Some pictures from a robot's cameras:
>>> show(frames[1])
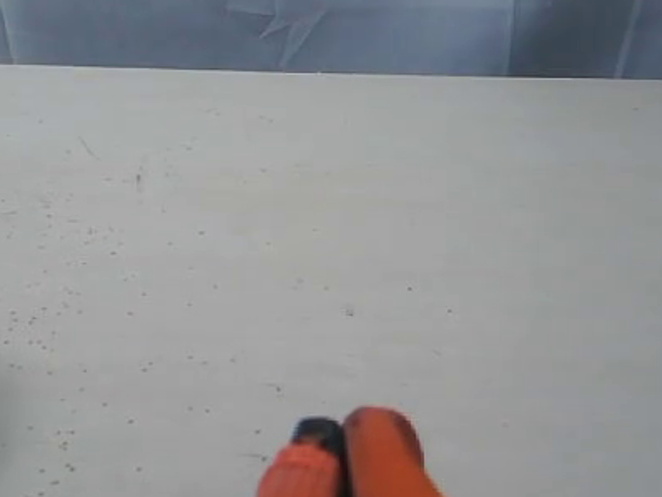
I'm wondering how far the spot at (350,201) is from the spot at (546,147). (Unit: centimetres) 16.7
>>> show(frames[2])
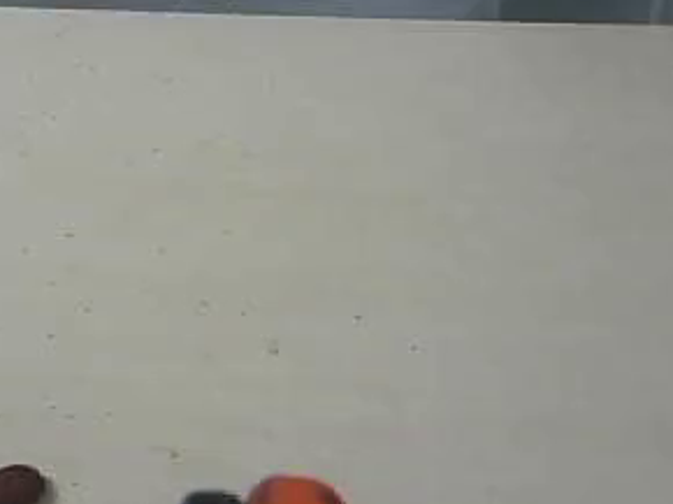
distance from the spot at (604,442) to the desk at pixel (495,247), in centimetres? 11.9
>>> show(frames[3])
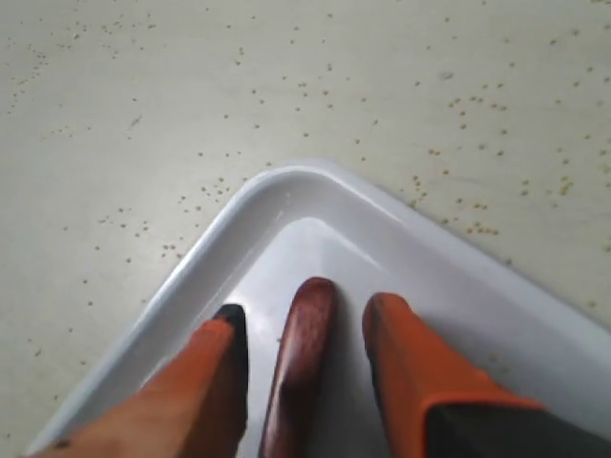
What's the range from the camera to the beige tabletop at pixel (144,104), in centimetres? 22.8
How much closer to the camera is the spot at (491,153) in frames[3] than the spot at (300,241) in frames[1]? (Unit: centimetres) 32.8
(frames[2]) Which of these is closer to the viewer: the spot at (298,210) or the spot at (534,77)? spot at (298,210)
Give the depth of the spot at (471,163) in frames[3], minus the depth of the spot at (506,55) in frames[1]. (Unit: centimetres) -64.6
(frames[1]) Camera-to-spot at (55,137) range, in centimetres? 56.5
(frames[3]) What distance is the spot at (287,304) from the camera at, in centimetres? 15.1
